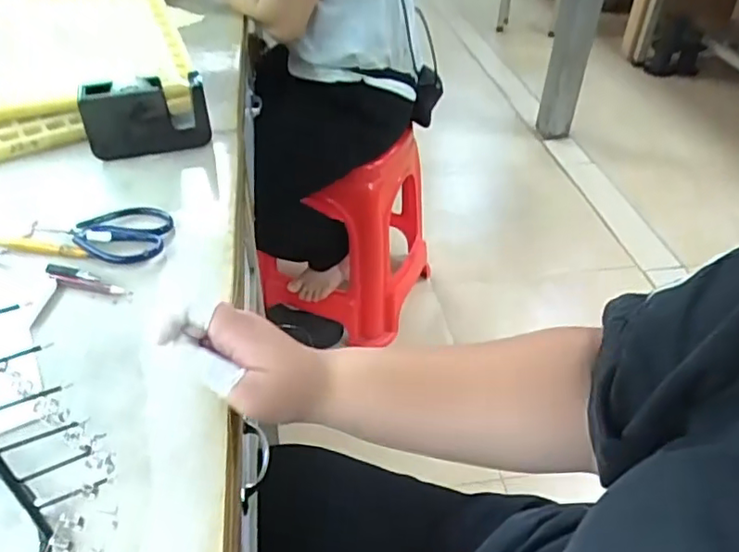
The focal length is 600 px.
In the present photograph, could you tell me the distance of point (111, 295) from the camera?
493mm

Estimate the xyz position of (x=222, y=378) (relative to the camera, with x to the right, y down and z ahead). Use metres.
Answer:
(-0.092, 0.064, 0.377)

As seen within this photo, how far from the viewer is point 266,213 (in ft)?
4.41

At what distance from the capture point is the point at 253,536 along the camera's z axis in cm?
49.6

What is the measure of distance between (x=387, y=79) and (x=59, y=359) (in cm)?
85.2

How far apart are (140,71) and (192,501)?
0.63m

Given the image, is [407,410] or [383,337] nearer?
[407,410]

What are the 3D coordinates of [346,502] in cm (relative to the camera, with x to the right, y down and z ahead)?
(-2.1, 20.3, 53.9)

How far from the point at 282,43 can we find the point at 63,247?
746mm

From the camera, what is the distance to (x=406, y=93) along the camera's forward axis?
1.18 meters

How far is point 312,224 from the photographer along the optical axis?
1358mm

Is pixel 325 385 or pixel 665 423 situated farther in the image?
pixel 325 385

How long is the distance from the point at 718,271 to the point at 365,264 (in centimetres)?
113.4

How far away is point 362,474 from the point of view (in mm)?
563

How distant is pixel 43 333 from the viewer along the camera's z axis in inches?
18.38

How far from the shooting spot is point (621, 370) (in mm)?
321

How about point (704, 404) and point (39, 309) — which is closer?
point (704, 404)

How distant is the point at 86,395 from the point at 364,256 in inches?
39.58

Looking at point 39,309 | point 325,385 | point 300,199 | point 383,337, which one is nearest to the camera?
point 325,385

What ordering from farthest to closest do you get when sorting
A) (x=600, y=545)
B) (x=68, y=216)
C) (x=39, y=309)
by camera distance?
(x=68, y=216) > (x=39, y=309) > (x=600, y=545)

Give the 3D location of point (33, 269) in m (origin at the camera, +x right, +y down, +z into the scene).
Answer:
(-0.286, -0.005, 0.512)

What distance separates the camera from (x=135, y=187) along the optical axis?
64.1 centimetres

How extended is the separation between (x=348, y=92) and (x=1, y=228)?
718 millimetres
